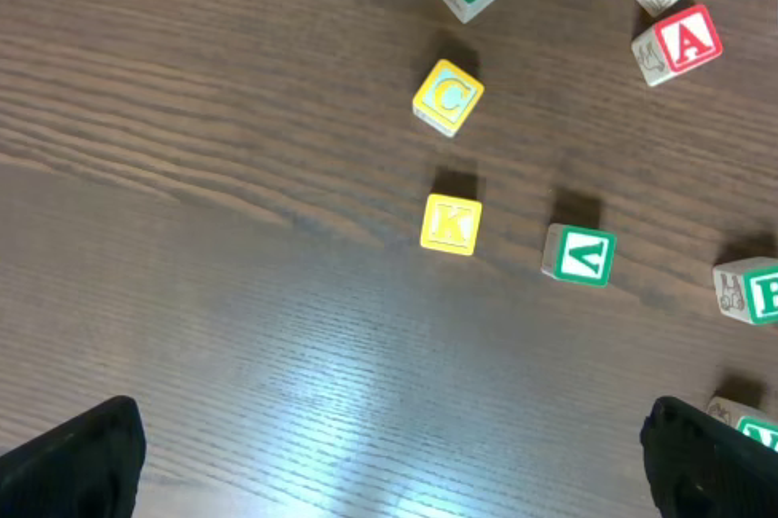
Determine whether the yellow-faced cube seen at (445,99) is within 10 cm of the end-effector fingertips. no
